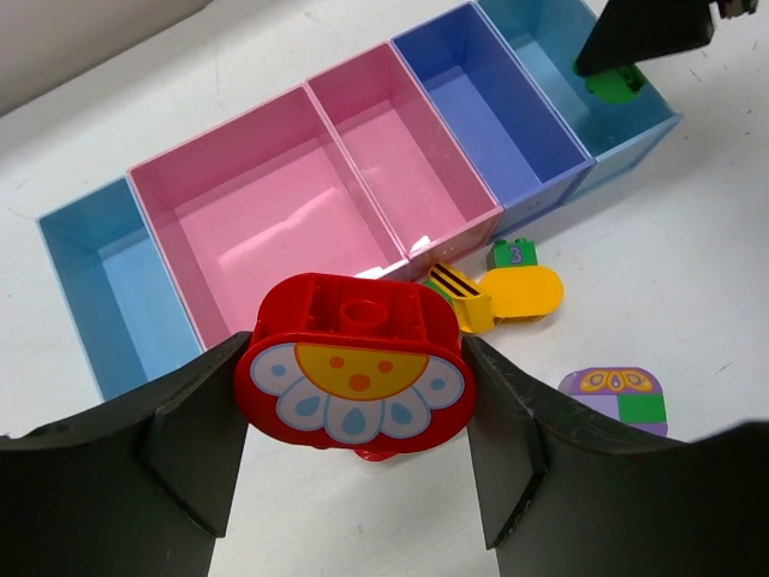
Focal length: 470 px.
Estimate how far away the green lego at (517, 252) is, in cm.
35.0
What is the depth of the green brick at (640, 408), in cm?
32.7
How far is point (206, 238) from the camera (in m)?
0.407
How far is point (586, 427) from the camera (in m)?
0.076
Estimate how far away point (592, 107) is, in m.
0.411
